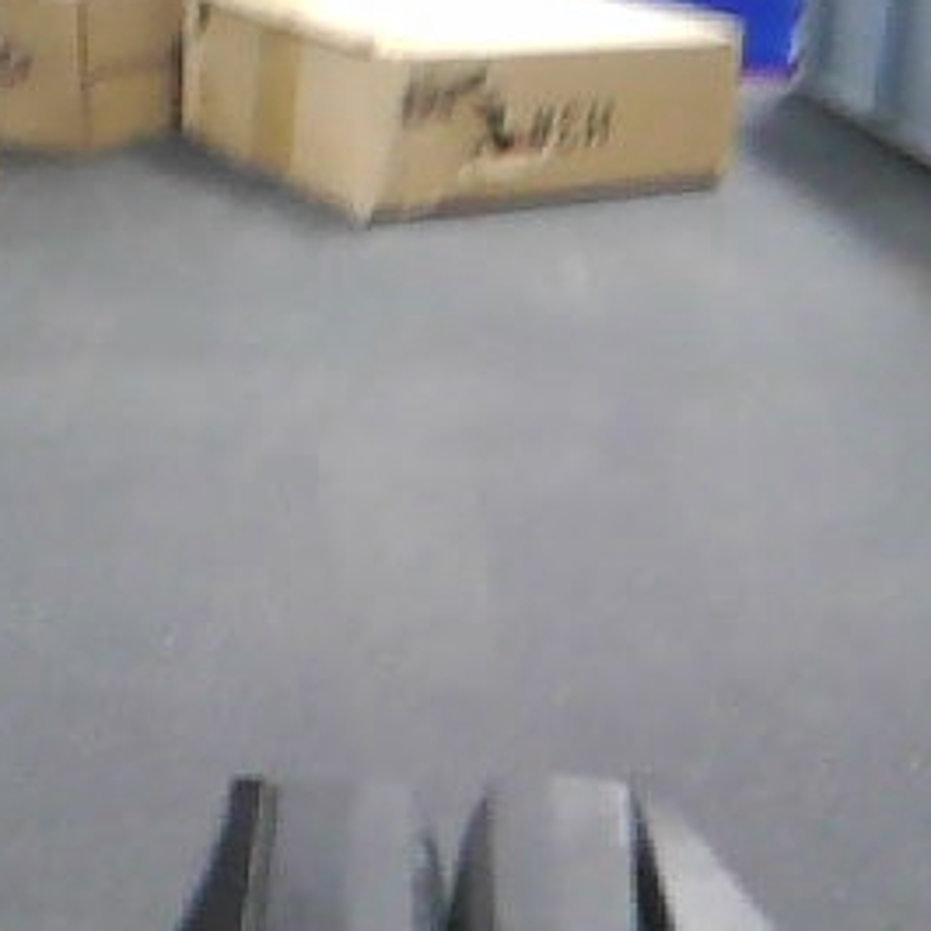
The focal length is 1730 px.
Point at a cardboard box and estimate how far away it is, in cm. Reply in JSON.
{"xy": [565, 96], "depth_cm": 95.8}
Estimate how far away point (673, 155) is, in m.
1.011
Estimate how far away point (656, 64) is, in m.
0.983
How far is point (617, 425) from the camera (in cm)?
65.3
